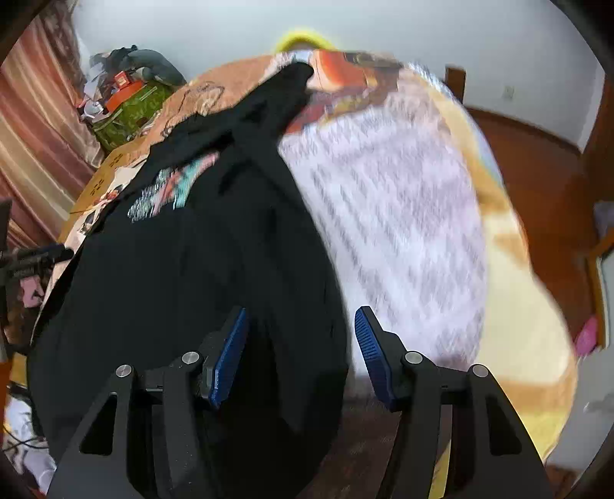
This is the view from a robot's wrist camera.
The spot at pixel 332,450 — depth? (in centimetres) 9.6 centimetres
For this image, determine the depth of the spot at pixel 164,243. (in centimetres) 17.8 centimetres
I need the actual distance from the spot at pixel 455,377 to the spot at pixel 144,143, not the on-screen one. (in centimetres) 76.3 centimetres
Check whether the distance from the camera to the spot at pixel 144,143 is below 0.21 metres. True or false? False
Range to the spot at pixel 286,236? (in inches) 6.2 inches
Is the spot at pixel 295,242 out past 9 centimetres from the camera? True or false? True
